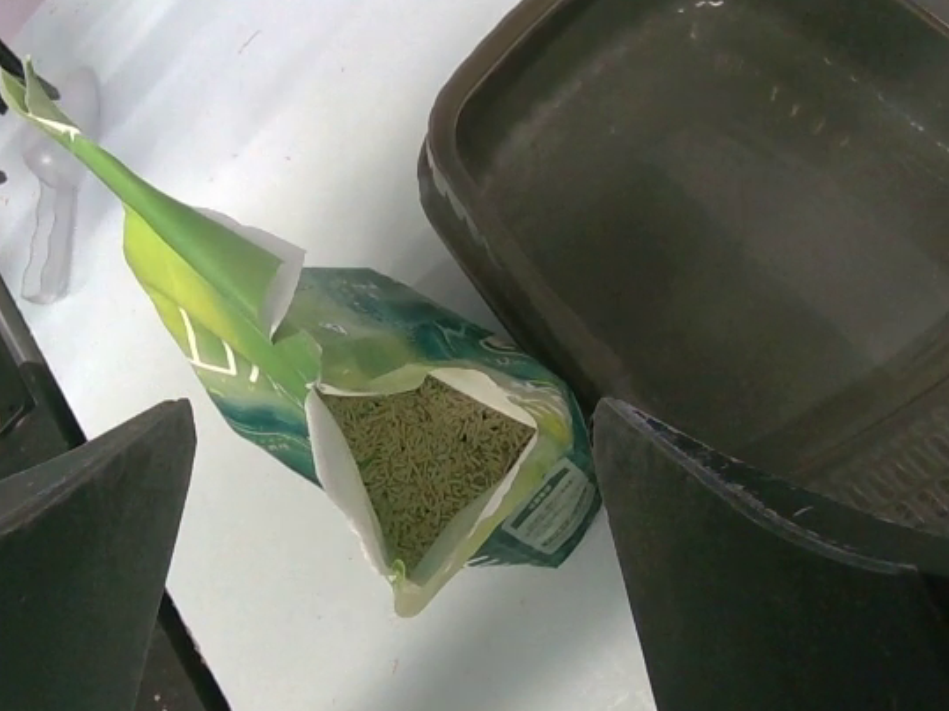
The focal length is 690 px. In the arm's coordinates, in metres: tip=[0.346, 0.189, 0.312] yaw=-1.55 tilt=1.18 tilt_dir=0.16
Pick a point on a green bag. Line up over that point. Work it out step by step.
Green bag: at (242, 340)
Spot straight below the gripper: (563, 484)
Error right in the picture ≈ -0.090 m
Error up in the picture ≈ 0.045 m
Picture right, in the arm's axes = (cos(yaw), sin(yaw)) = (cos(-1.55), sin(-1.55)) = (0.021, -1.000)
Picture up, in the arm's axes = (-sin(yaw), cos(yaw)) = (1.000, 0.021)
Move = error right × picture right + error up × picture up = -0.090 × (0.021, -1.000) + 0.045 × (1.000, 0.021) = (0.043, 0.091) m
New position = tip + move = (0.346, 0.189) + (0.043, 0.091) = (0.389, 0.280) m
Distance to move = √(0.043² + 0.091²) = 0.101 m
Lined up already (within 0.02 m)? 0.101 ≥ 0.02, so no
